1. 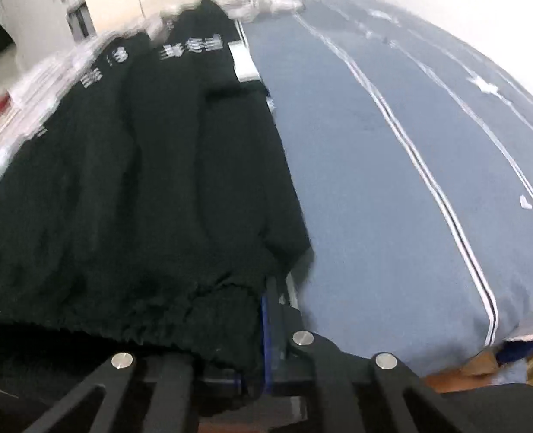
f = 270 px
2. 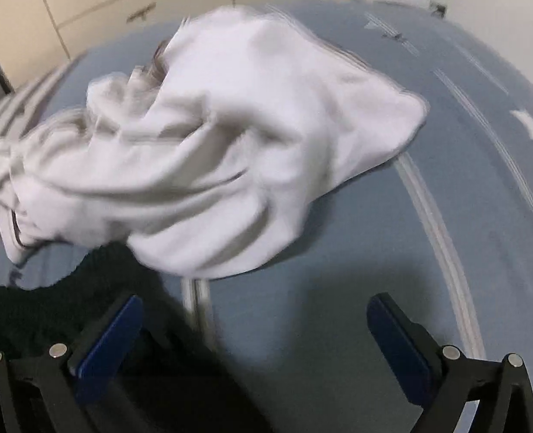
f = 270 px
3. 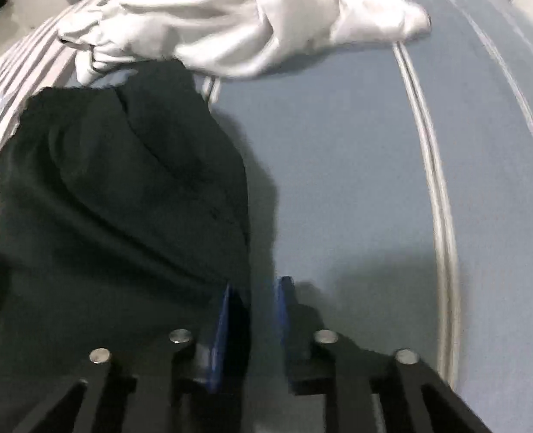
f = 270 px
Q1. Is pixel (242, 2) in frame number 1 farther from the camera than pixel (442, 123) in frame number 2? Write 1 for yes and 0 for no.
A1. 1

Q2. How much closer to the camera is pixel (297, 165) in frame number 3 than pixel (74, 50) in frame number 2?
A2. 64.0 cm

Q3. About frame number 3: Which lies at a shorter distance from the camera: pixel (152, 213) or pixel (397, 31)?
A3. pixel (152, 213)

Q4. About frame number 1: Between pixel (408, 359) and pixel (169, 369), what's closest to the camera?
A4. pixel (169, 369)

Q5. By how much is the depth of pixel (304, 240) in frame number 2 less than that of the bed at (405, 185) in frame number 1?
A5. 5.5 cm

